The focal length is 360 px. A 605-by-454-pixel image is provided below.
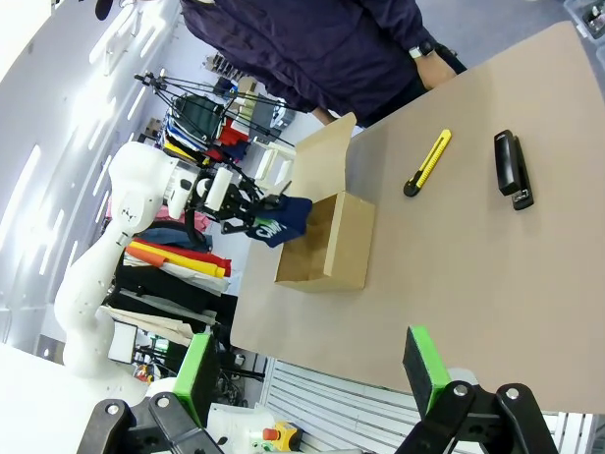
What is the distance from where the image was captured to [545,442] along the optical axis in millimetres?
65

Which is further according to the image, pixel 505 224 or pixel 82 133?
pixel 82 133

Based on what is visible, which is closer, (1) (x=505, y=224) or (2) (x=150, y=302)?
(1) (x=505, y=224)

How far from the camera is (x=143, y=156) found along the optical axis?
2.084 ft

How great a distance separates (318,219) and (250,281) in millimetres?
440

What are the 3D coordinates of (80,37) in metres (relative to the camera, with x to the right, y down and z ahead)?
(-2.221, -1.905, 2.702)

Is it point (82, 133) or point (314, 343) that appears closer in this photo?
point (314, 343)

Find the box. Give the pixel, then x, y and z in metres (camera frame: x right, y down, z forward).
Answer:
(349, 239), at (0.091, 0.024, 0.692)

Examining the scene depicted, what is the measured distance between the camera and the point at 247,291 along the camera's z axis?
1.209m

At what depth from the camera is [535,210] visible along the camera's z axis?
415 millimetres

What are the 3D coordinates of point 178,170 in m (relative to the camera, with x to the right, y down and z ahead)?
(-0.240, -0.110, 0.653)

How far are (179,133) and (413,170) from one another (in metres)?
4.668

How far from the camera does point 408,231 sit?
2.084 feet

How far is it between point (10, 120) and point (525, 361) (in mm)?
3225

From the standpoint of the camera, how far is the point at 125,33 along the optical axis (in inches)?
159.99

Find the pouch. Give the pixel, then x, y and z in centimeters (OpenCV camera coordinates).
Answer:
(282, 225), at (-4.1, -0.3, 72.4)

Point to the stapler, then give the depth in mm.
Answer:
(511, 169), 421 mm

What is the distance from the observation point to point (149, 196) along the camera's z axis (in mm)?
655

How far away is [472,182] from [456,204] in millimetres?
47

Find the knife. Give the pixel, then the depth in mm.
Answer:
(427,162), 628 mm

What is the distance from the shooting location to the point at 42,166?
10.430 feet
